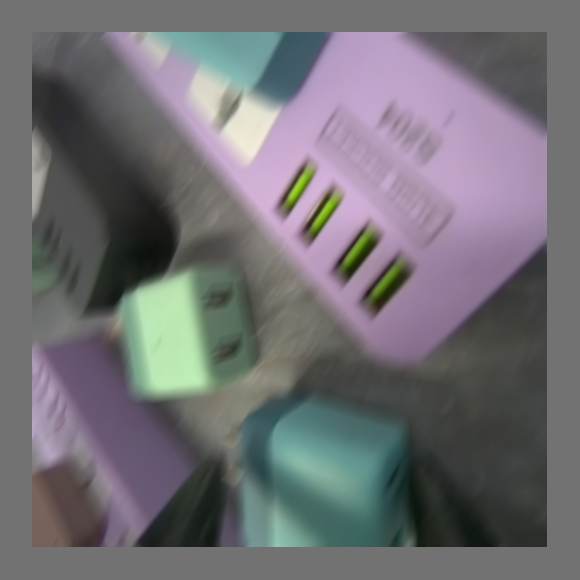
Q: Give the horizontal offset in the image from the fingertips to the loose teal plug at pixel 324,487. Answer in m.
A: right 0.004
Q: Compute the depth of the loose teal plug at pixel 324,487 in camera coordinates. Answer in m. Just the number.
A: 0.087
